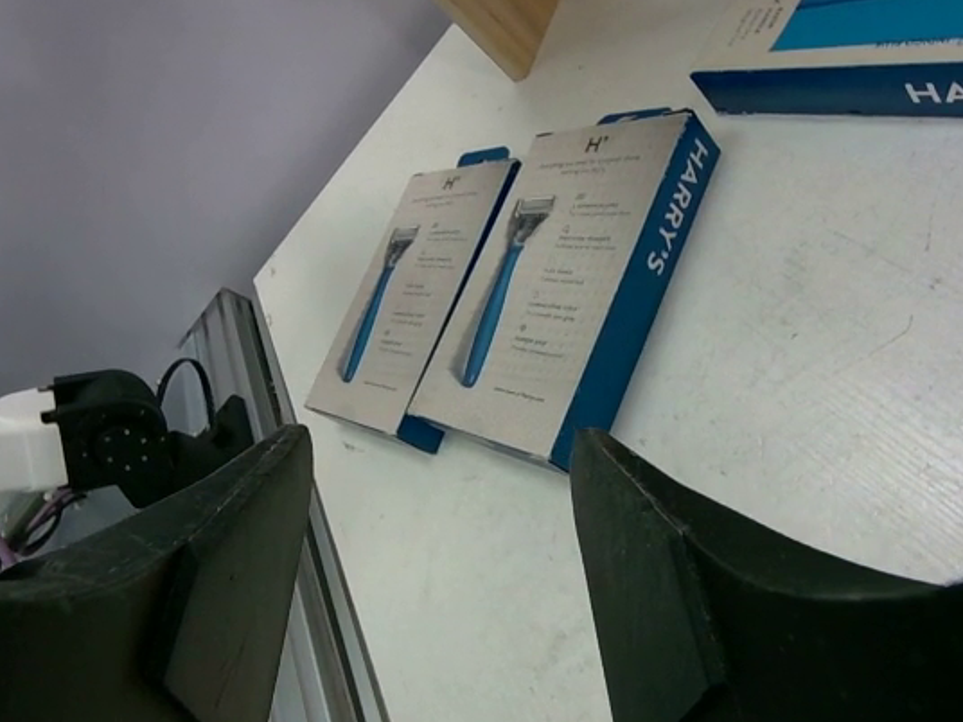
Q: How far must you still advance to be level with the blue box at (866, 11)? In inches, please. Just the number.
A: 8.8
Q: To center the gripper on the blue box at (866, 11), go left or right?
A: right
